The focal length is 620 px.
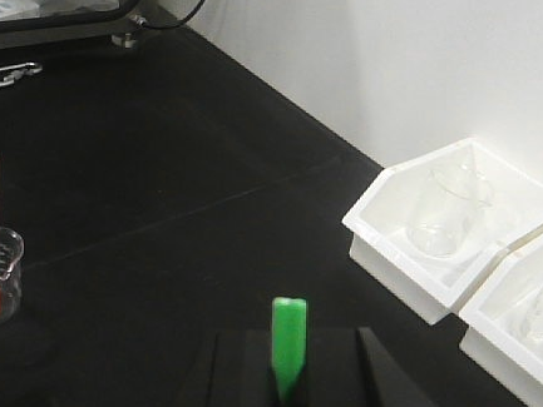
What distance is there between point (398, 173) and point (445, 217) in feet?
0.423

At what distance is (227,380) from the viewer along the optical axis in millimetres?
98

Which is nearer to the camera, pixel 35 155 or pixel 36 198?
pixel 36 198

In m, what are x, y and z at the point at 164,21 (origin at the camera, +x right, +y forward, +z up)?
(-0.187, 1.100, 0.320)

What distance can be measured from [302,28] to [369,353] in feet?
3.045

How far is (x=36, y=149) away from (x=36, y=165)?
3.3 cm

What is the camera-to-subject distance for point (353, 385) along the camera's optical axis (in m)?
0.099

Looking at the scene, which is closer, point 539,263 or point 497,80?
point 539,263

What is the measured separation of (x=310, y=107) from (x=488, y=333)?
52.0 centimetres

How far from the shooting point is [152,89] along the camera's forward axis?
95.3cm

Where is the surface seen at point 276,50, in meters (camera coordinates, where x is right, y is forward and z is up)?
(0.008, 1.032, 0.255)

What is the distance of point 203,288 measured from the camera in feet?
2.109

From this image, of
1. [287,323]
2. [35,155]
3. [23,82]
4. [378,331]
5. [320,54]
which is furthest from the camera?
[320,54]

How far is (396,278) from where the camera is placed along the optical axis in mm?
688

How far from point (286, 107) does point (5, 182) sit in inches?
18.41

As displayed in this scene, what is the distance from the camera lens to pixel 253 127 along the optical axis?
0.938 meters

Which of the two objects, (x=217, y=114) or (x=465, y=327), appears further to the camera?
(x=217, y=114)

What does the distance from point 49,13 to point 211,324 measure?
0.577 meters

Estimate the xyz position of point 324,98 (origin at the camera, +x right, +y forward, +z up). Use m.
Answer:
(0.084, 0.986, 0.168)

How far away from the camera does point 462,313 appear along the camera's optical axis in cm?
61.8

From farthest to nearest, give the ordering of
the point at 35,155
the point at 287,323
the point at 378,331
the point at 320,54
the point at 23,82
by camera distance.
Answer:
the point at 320,54, the point at 23,82, the point at 35,155, the point at 378,331, the point at 287,323

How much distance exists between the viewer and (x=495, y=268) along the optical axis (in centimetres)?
62.1

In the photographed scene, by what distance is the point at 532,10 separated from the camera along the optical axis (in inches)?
28.35
